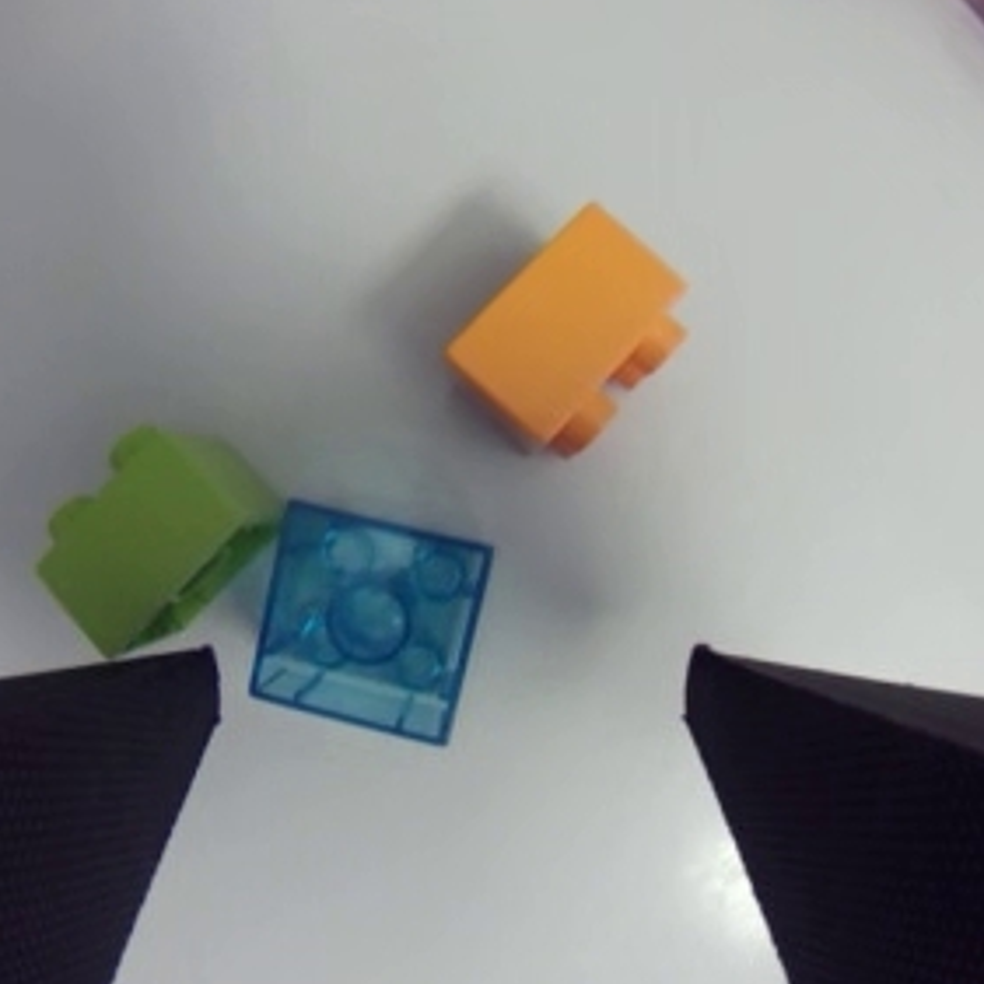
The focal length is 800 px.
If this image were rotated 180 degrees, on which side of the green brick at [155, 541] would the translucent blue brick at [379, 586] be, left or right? left
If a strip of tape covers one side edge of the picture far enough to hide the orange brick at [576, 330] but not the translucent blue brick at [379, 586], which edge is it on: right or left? right
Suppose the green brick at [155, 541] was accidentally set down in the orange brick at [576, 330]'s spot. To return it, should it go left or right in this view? left
